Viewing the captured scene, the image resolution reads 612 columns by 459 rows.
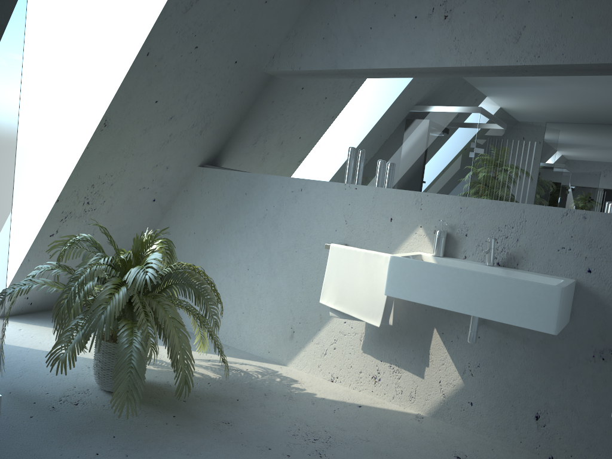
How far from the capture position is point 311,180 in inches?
132

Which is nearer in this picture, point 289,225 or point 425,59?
point 425,59

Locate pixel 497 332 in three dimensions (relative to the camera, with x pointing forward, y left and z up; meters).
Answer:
(2.73, -0.99, -0.53)

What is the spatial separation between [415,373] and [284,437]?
0.88m

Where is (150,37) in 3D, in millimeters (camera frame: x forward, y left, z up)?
(2826, 830, 1025)

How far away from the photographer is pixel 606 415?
8.09 ft

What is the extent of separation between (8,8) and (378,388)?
8.48 feet

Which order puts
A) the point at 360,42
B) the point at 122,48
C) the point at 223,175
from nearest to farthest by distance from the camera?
the point at 122,48, the point at 360,42, the point at 223,175

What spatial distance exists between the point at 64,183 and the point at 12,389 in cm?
123

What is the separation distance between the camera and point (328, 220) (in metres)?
3.29

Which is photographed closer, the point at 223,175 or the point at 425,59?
the point at 425,59

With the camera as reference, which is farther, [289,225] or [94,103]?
[289,225]

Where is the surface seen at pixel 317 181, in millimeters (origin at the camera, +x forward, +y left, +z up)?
(3334, -70, 299)

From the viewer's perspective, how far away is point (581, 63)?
2.51m

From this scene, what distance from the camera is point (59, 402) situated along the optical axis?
2.57 m

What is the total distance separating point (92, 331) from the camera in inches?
92.6

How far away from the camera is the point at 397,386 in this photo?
120 inches

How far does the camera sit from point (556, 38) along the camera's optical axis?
8.45 feet

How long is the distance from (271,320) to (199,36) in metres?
1.82

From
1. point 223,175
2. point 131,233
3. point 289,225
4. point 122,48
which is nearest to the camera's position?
point 122,48

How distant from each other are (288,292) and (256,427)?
1.05m

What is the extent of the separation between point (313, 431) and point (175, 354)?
30.3 inches

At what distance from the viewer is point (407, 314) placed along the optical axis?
9.85ft
